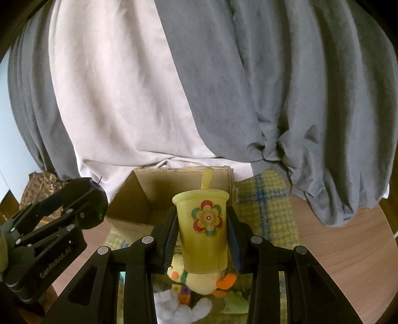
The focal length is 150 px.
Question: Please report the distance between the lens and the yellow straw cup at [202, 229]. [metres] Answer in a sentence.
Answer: The yellow straw cup at [202, 229] is at a depth of 0.094 metres.

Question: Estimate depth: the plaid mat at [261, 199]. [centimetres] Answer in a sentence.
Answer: Looking through the camera, the plaid mat at [261, 199] is about 41.3 centimetres away.

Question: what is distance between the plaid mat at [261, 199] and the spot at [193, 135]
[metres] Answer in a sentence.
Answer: The real-world distance between the plaid mat at [261, 199] and the spot at [193, 135] is approximately 0.285 metres.

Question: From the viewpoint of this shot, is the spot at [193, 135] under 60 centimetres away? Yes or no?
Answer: yes

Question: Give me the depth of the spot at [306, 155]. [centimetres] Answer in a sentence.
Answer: Relative to the camera, the spot at [306, 155] sits at a depth of 35.9 centimetres.

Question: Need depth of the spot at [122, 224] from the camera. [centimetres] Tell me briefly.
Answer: The spot at [122, 224] is at a depth of 23.1 centimetres.

